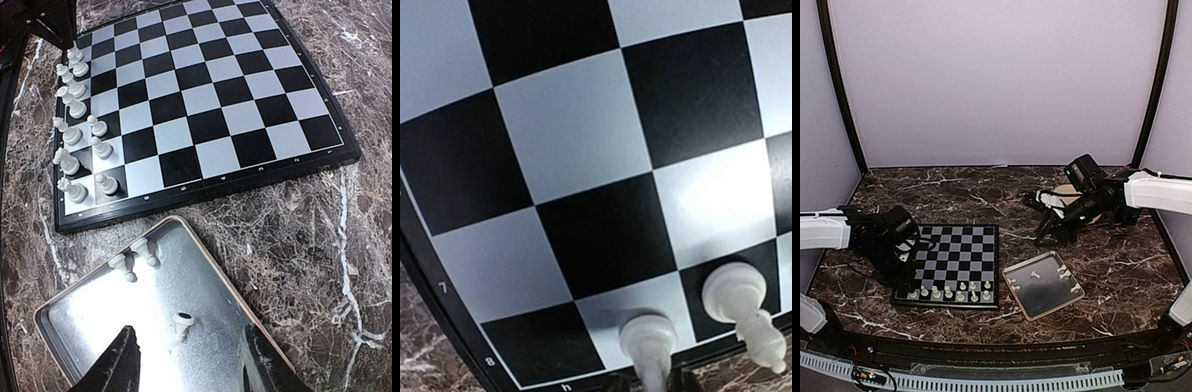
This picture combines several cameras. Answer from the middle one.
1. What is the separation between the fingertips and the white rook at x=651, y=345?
1.3 cm.
